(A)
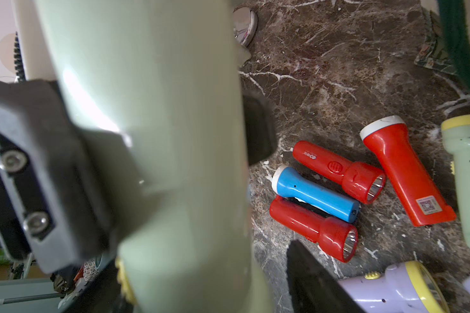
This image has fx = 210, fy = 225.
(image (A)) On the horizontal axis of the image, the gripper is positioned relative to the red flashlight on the left.
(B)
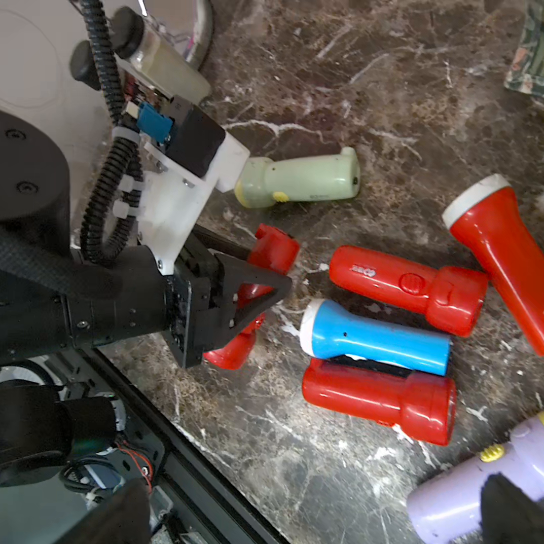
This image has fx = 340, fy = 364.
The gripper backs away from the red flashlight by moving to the left.
